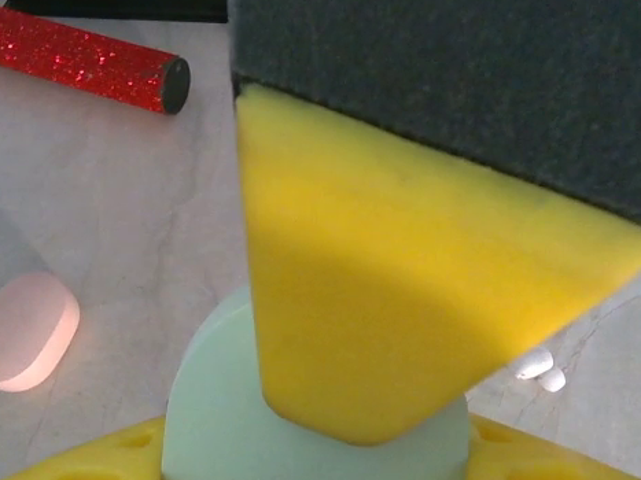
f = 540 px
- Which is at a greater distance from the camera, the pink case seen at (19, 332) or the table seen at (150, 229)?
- Looks like the table.
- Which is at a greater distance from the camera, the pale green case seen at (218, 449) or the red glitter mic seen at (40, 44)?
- Looks like the red glitter mic.
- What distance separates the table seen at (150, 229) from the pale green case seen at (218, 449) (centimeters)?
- roughly 26.7 centimeters
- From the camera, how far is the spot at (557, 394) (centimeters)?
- That's 26.6 centimeters.
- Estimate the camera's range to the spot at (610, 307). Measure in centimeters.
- Maybe 29.0 centimeters.
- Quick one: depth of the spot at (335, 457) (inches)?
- It's 2.5 inches away.
